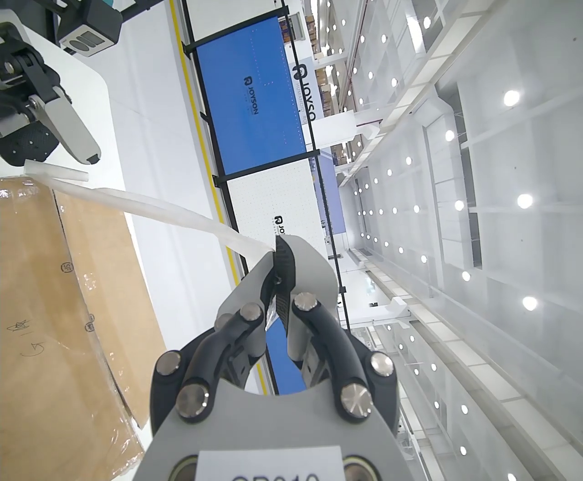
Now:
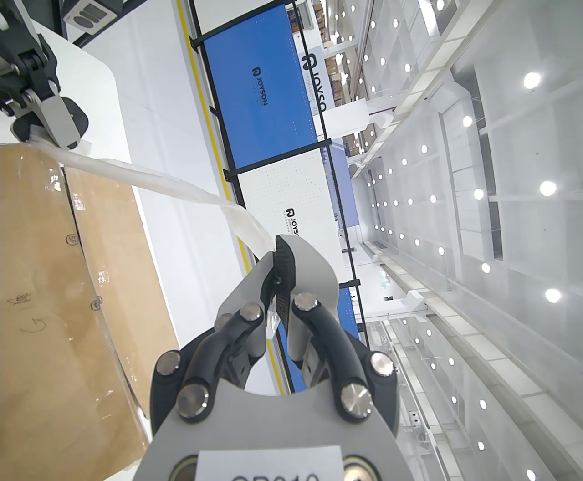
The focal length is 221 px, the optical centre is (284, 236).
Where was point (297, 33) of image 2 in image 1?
[288, 43]
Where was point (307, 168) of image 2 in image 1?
[295, 176]
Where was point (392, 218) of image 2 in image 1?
[377, 226]
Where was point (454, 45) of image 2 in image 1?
[439, 62]
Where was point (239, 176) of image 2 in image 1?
[229, 182]
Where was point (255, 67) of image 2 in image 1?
[246, 76]
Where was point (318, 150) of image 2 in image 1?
[306, 160]
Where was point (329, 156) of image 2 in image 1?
[317, 164]
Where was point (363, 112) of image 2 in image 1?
[350, 123]
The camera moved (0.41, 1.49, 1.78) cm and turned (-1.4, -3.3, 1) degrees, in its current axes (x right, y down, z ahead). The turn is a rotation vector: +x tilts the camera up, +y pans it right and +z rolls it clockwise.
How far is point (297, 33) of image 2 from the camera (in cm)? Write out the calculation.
Same point in image 1: (288, 43)
Lens distortion: too large to triangulate
Depth ≈ 171.5 cm
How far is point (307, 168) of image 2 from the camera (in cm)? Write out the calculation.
Same point in image 1: (295, 176)
Lens distortion: small
Corrected for the turn = (295, 176) rotated by (1.4, 3.3, -1) degrees = (307, 170)
Shift in y = 170 - 168 = 2 px, too small to triangulate
Depth ≈ 181.4 cm
